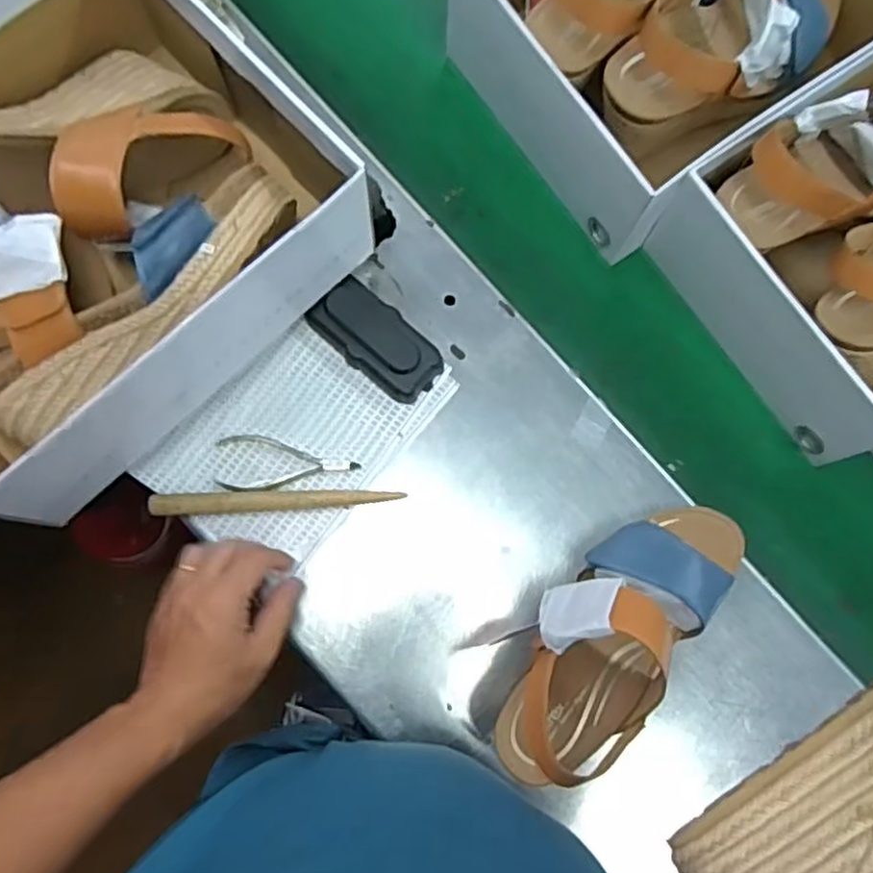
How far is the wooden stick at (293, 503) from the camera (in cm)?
51.8
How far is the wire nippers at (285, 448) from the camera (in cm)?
52.3
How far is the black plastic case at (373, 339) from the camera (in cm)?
54.1
